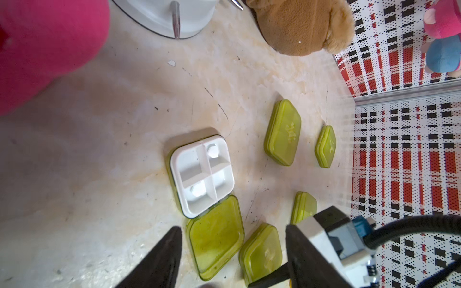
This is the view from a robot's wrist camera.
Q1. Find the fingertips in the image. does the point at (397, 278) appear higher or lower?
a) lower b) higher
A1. a

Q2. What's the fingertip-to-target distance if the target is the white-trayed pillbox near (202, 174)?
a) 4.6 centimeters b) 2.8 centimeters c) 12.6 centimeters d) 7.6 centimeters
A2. d

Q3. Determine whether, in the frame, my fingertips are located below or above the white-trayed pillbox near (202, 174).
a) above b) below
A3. b

